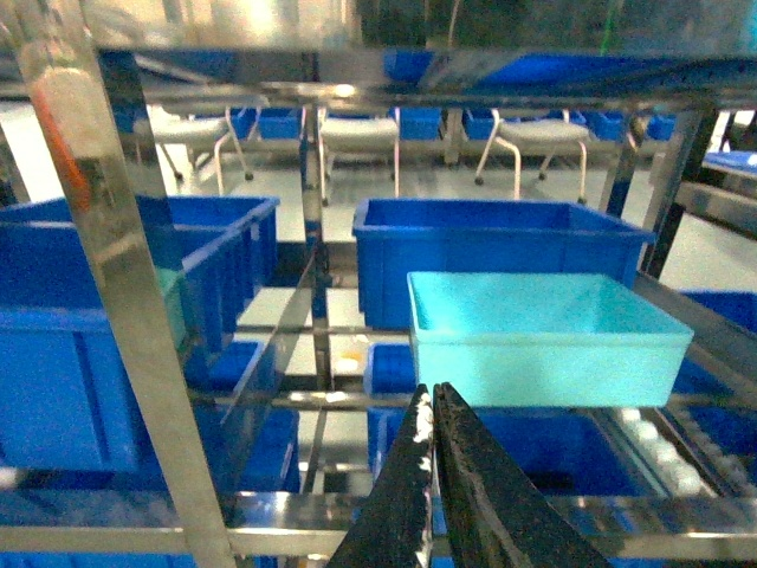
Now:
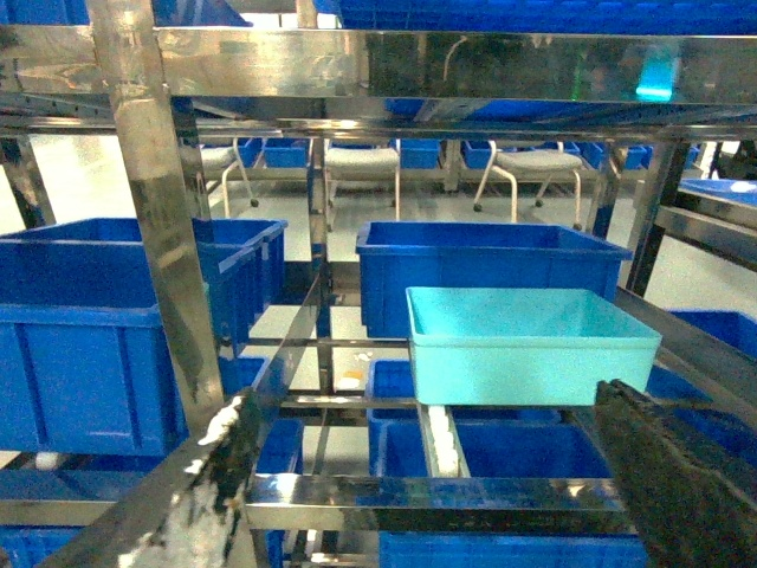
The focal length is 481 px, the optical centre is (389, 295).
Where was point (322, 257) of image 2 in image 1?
[317, 236]
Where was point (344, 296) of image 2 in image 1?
[341, 277]
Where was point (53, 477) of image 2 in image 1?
[14, 497]
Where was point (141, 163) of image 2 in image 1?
[68, 139]
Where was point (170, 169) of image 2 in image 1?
[106, 145]
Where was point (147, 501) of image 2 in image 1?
on the gripper
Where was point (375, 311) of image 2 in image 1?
[374, 299]
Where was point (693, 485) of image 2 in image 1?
on the gripper
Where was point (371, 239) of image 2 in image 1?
[370, 219]
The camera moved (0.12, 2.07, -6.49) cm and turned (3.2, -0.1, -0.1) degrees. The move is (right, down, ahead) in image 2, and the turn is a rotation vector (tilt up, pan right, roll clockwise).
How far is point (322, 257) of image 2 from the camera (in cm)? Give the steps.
In image 1: (317, 236)
Lens distortion: small
With the camera's turn undone = (317, 236) rotated by (-3.2, 0.1, 0.1) degrees = (318, 263)
Parallax in y = 263 − 257 = 6 px, too small to triangulate
Depth by eye ≈ 111.9 cm
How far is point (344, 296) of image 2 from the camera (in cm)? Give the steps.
In image 1: (341, 277)
Lens distortion: small
With the camera's turn undone = (341, 277) rotated by (-3.2, 0.1, 0.1) degrees = (342, 304)
Parallax in y = 304 − 296 = 8 px, too small to triangulate
Depth by eye ≈ 117.5 cm
